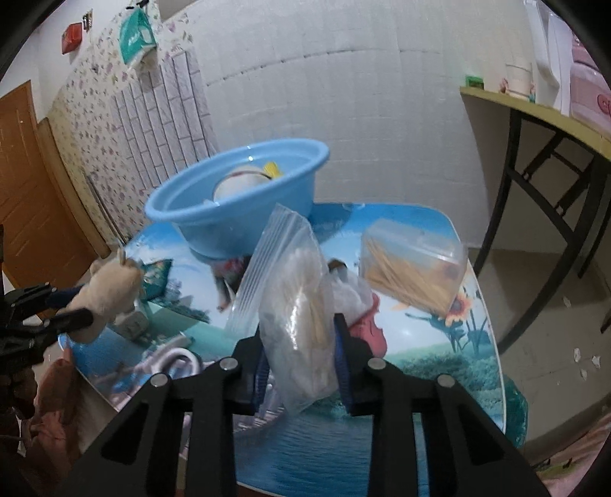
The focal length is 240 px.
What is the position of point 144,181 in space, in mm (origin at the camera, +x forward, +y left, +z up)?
(1016, 865, 417)

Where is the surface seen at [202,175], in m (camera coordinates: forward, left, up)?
(0.362, 0.175, 0.144)

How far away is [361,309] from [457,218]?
859mm

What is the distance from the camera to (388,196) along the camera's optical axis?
815 mm

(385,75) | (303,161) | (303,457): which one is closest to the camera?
(303,457)

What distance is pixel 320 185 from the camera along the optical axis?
0.854 meters

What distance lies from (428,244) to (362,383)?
127 mm

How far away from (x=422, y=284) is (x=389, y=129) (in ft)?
2.209

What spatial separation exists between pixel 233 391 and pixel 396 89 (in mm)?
806

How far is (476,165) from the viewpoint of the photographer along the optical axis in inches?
24.35

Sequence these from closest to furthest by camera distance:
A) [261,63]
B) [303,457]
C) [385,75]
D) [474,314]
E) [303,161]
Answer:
1. [303,457]
2. [474,314]
3. [303,161]
4. [385,75]
5. [261,63]

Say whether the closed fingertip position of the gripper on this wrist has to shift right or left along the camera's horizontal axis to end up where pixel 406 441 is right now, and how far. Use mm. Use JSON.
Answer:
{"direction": "right", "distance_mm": 26}

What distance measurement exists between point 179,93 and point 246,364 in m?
1.029

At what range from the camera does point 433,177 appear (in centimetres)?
71.1

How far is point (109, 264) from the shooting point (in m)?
0.158

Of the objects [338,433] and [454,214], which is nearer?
[338,433]

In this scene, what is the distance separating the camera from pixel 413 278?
0.177 meters

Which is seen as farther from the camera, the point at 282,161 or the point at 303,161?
the point at 282,161

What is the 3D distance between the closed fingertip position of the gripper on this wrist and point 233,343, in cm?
9.5

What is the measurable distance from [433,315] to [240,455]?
0.621 ft

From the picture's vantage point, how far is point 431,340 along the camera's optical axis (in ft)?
0.527

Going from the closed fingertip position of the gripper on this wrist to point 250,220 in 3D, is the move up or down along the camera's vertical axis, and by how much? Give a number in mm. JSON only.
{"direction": "up", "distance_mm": 75}

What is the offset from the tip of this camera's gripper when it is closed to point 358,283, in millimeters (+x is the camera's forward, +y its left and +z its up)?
(57, -44, 16)

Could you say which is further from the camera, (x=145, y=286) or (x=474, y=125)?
(x=474, y=125)

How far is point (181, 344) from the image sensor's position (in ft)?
0.599

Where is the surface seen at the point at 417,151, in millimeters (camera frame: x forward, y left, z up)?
(667, -388, 363)

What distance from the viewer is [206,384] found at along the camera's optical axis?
0.063 metres
